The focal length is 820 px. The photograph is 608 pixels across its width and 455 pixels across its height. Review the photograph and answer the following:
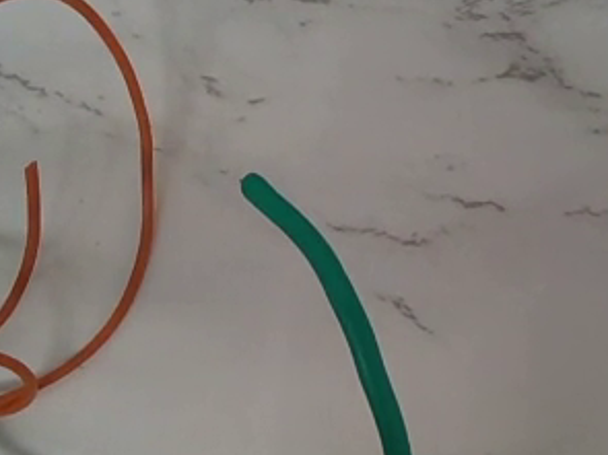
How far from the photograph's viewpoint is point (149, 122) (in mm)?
143

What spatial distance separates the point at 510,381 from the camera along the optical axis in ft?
0.426

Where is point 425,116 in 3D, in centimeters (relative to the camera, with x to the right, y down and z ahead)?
(2.0, -1.9, 13.5)

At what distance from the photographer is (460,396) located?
0.131 meters

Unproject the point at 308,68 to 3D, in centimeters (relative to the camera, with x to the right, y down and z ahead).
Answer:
(0.1, -2.7, 13.9)

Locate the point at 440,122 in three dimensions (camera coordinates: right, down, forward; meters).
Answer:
(0.023, -0.017, 0.135)

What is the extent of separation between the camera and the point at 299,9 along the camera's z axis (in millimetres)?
140

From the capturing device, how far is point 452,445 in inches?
5.15

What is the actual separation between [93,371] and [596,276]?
0.281 feet

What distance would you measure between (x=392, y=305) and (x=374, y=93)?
1.40 inches

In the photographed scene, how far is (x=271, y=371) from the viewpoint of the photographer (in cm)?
13.7

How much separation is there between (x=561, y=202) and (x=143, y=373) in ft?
0.248

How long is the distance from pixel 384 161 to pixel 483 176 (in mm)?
17

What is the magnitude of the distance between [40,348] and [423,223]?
69 mm

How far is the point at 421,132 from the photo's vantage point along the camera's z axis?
0.443ft

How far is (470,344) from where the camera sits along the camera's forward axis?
0.431 ft

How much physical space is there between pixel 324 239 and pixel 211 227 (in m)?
0.019

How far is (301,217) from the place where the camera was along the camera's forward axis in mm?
137
